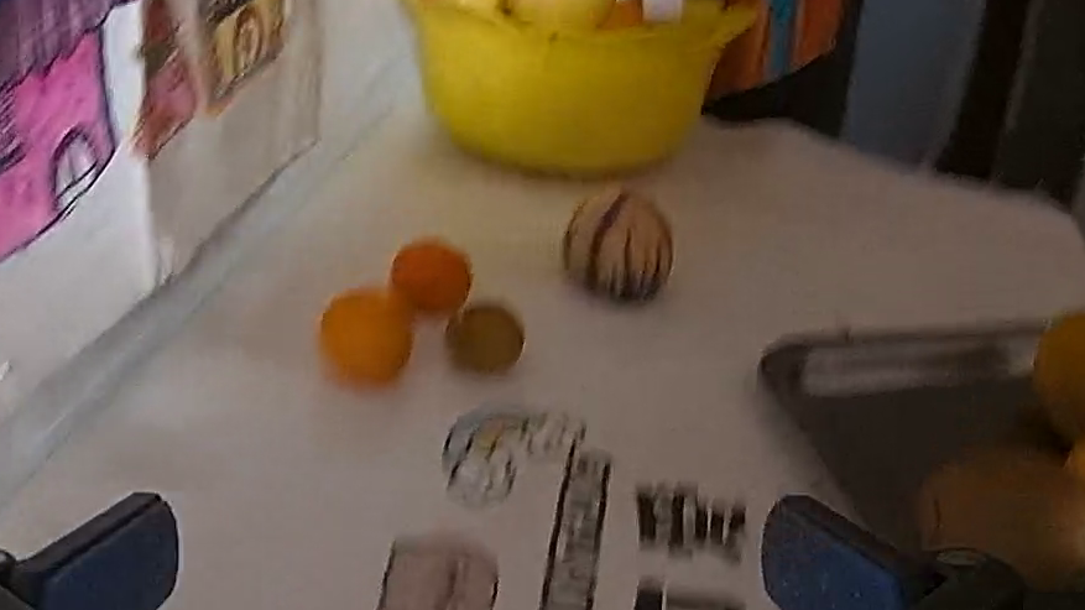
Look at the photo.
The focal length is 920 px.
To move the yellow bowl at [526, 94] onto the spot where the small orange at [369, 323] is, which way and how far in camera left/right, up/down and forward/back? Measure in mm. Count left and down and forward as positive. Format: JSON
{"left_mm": 65, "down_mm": 112, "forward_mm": -155}
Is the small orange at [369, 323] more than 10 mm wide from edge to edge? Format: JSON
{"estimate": true}
